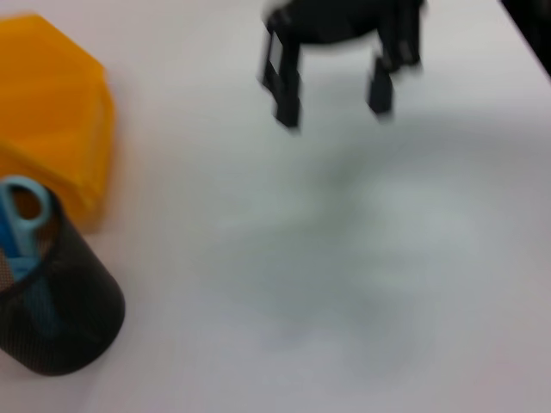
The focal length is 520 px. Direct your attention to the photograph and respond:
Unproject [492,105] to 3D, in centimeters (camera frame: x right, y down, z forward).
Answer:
(17.8, -8.3, 42.4)

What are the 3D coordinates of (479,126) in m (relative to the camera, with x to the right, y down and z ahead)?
(0.164, -0.065, 0.413)

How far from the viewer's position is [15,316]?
28.5 cm

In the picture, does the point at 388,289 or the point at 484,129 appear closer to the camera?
the point at 388,289

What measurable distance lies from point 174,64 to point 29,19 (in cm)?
14.5

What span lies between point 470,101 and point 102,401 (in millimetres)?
353

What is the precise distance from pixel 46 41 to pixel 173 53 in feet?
0.454

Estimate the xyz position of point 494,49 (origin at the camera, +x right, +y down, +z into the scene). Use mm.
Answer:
(197, -139, 463)

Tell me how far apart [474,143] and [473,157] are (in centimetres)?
1.5

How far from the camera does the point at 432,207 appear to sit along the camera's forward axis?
374 mm

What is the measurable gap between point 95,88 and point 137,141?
0.057 meters

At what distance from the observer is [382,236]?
0.367 metres

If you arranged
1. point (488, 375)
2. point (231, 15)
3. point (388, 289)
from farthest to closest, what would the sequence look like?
point (231, 15) → point (388, 289) → point (488, 375)

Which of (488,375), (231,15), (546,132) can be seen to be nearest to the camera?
(488,375)

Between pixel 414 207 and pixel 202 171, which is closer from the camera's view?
pixel 414 207

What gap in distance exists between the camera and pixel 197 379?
12.90 inches

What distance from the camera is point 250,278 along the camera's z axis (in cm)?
36.3

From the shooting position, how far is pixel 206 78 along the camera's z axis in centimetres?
49.7

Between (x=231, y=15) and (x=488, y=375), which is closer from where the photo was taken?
(x=488, y=375)

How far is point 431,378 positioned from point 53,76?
1.203 ft

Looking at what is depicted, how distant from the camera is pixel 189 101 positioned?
0.480 m

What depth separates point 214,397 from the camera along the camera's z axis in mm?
320

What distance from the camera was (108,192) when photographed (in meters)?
0.429
